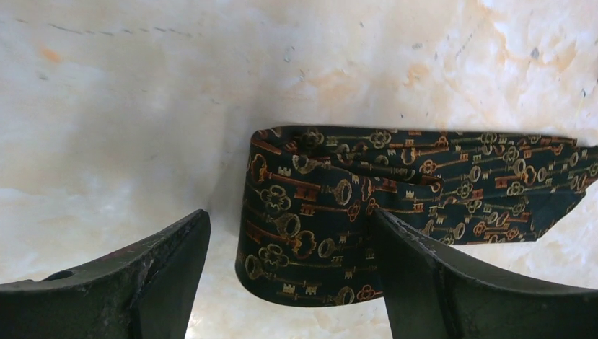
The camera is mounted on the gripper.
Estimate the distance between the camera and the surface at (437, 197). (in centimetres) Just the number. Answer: 17.9
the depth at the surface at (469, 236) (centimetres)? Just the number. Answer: 20.5
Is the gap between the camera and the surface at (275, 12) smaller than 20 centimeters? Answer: yes
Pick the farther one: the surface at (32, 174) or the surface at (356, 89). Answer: surface at (356, 89)
